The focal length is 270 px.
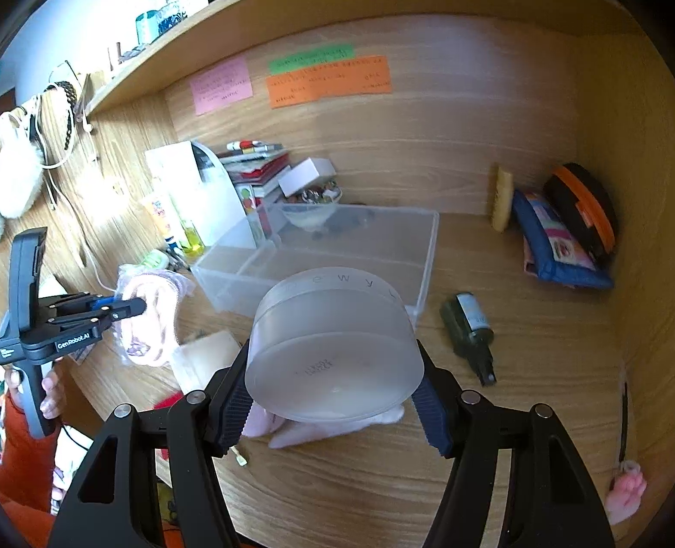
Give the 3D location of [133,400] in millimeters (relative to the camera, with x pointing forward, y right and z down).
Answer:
(226, -248, 154)

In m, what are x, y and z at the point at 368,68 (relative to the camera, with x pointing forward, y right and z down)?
(0.310, 0.049, -0.308)

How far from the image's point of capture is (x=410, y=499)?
0.450 feet

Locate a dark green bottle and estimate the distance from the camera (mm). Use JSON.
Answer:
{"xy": [468, 331], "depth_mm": 206}

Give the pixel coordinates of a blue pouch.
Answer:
[560, 246]

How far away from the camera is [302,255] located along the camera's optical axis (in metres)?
0.394

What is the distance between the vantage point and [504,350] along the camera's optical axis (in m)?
0.219

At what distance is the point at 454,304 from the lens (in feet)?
0.761

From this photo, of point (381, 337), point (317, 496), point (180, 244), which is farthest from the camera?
point (180, 244)

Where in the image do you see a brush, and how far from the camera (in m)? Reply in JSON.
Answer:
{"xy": [504, 199], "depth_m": 0.326}

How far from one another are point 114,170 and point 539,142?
731mm

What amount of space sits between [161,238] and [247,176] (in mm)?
272

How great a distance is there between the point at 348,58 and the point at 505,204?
1.054ft

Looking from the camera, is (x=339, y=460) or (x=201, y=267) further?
(x=201, y=267)

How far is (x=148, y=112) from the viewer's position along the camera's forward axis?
0.372 metres

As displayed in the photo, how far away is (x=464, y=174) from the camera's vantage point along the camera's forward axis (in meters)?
0.376

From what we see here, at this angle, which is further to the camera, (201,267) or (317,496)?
(201,267)

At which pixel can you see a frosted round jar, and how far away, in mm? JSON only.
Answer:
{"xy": [332, 345], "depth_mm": 74}

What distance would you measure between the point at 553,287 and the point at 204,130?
2.186 ft

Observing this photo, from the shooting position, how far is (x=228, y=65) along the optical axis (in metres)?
0.341

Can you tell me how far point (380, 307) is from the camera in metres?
0.082

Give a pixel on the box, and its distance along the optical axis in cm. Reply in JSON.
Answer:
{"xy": [336, 255], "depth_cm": 38.1}
